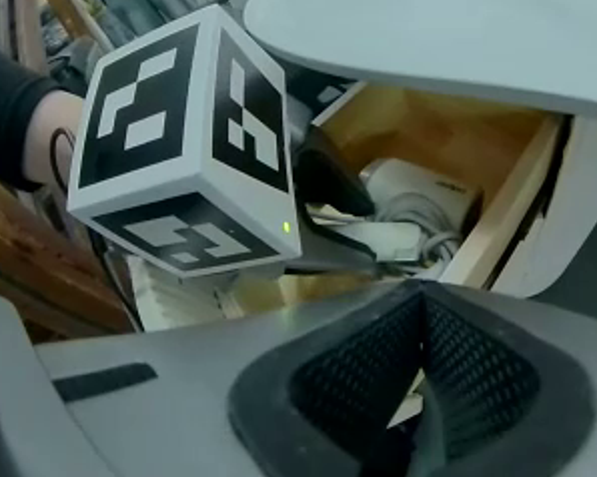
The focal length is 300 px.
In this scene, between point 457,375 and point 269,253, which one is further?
point 269,253

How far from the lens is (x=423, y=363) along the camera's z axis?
0.11 m

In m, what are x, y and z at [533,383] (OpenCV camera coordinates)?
(0.049, 0.038, 0.057)

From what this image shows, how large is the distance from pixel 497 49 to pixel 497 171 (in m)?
0.23

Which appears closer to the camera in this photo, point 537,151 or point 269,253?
point 269,253

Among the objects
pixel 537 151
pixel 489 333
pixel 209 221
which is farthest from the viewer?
pixel 537 151

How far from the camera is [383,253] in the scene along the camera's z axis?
0.23 meters

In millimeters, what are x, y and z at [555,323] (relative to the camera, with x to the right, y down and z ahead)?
(69, 31, 69)

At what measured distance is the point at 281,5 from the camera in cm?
19.9

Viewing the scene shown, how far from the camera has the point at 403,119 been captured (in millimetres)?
359

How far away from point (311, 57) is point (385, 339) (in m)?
0.13

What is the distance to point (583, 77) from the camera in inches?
2.32

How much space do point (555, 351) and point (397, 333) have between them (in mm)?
49

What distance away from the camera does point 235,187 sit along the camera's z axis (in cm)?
9.6

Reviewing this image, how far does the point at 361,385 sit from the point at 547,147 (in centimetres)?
22.5

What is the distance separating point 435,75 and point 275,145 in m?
0.07

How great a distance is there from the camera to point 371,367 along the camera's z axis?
3.70 inches

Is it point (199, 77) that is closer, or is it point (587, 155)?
point (199, 77)

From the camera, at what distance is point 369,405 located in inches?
3.78

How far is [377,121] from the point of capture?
342mm

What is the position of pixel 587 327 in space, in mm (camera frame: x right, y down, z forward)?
(76, 33, 63)

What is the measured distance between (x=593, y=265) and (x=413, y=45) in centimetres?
80.6

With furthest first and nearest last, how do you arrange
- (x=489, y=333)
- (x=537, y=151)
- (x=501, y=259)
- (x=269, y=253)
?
(x=501, y=259) > (x=537, y=151) > (x=269, y=253) > (x=489, y=333)
